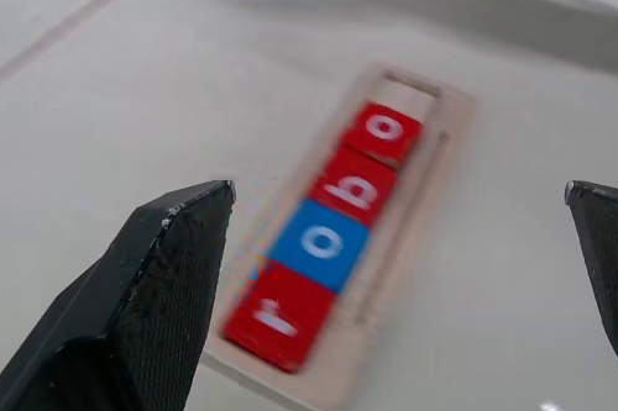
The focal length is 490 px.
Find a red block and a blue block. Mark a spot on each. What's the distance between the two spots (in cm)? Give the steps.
Red block: pixel (276, 321), depth ≈ 17.1 cm
Blue block: pixel (323, 241), depth ≈ 19.2 cm
Difference across the image ≈ 2.9 cm
Depth difference = 19.2 − 17.1 = 2.1 cm
Straight-line distance = √(difference across the image² + depth difference²) = √(2.9² + 2.1²) = 3.6 cm
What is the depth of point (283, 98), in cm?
24.9
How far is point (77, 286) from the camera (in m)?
0.063
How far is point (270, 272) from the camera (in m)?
0.182
